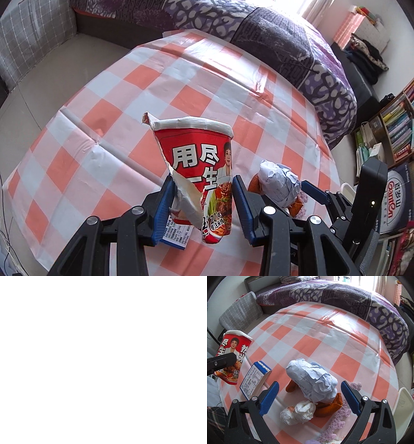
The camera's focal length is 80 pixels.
For the worktop at column 323, row 343 and point column 280, row 327, which is farther from the camera? Answer in a sentence.
Answer:
The farther one is point column 280, row 327.
For point column 302, row 411 and point column 273, row 356, which is farther from the camera? Answer in a sentence.
Answer:
The farther one is point column 273, row 356.
For point column 281, row 334 and point column 305, row 377, which is farther from the camera? Answer in a sentence.
Answer:
The farther one is point column 281, row 334.
